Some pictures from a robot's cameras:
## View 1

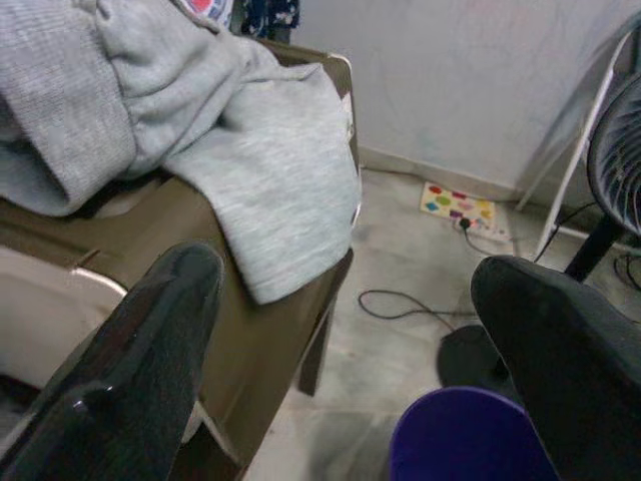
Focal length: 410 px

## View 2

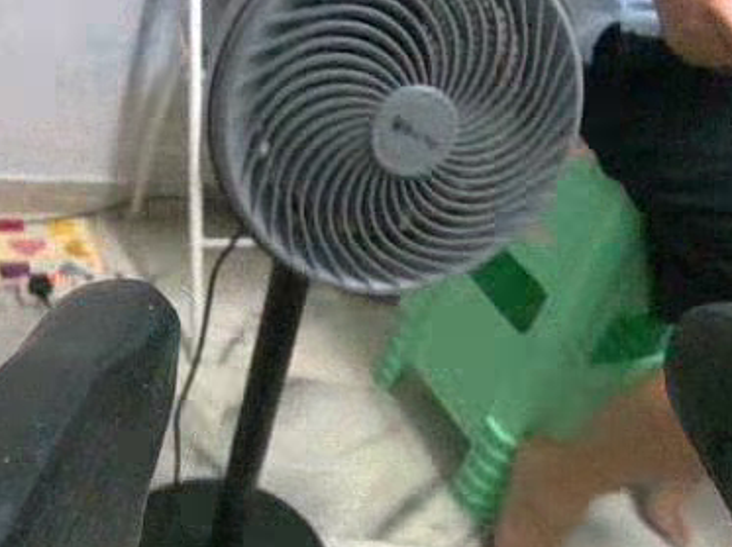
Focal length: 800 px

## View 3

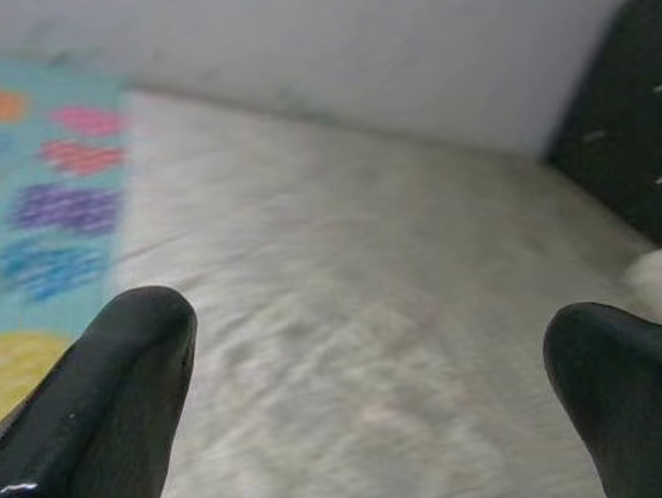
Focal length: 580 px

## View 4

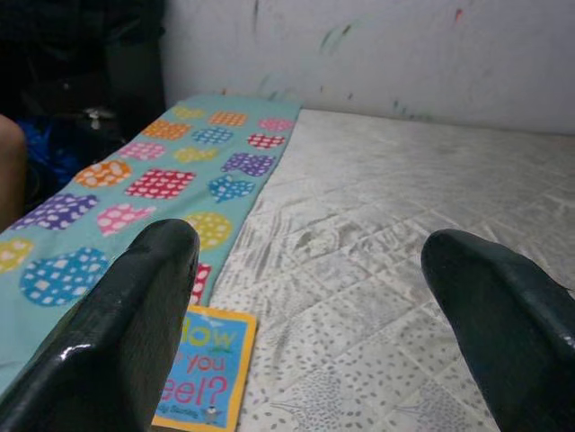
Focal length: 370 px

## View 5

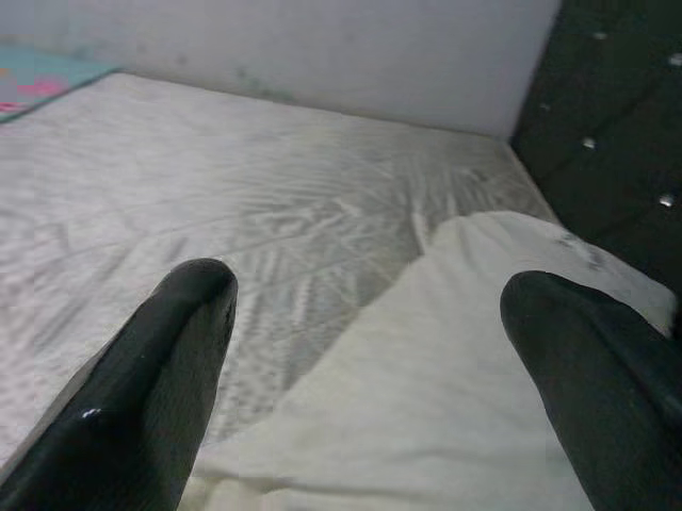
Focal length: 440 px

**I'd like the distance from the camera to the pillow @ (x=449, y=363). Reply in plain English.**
The camera is 14.9 inches from the pillow @ (x=449, y=363).

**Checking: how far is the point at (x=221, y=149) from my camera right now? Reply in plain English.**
The camera is 39.7 inches from the point at (x=221, y=149).

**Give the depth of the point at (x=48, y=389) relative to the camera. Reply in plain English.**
It's 18.4 inches away.

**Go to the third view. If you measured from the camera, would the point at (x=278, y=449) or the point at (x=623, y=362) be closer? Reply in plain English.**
The point at (x=623, y=362) is closer.

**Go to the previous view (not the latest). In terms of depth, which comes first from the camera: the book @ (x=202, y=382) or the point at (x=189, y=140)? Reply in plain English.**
The book @ (x=202, y=382) is nearer.

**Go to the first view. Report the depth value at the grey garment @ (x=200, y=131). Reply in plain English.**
Roughly 10.0 inches from the viewpoint.

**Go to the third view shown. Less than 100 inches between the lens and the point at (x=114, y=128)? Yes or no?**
Yes.

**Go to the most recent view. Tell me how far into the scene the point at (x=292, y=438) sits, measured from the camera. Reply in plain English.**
Estimated at 13.6 inches.

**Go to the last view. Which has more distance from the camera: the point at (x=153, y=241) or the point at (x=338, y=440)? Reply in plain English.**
The point at (x=153, y=241) is further away.

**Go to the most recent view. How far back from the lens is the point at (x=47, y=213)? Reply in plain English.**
I'd say 28.3 inches.

